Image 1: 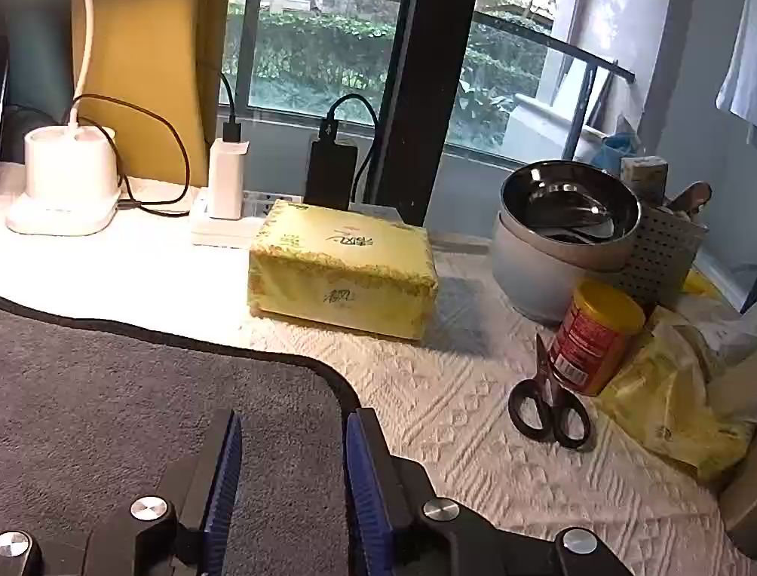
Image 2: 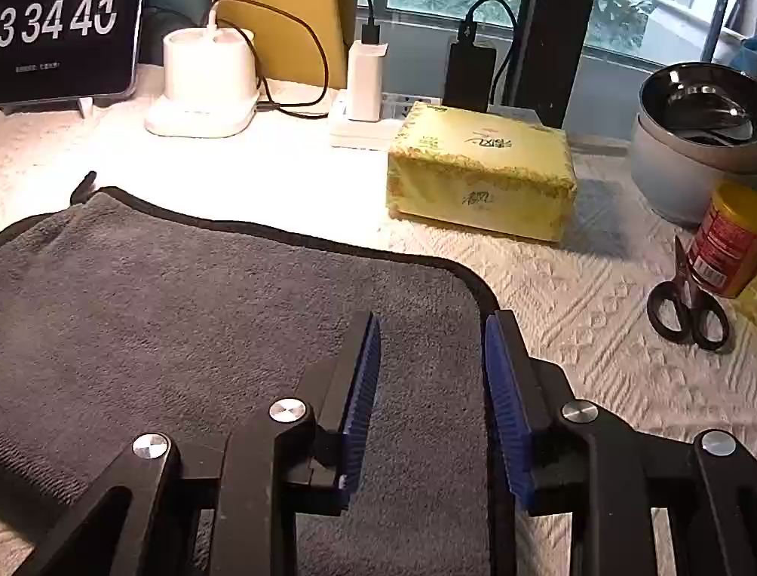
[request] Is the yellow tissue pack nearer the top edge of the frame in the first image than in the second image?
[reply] No.
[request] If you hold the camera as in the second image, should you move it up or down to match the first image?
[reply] Up.
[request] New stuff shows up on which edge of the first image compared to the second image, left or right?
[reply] Right.
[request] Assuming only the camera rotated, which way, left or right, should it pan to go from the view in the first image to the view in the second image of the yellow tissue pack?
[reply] Left.
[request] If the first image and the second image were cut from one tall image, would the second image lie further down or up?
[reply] Down.
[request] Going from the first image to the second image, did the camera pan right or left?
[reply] Left.
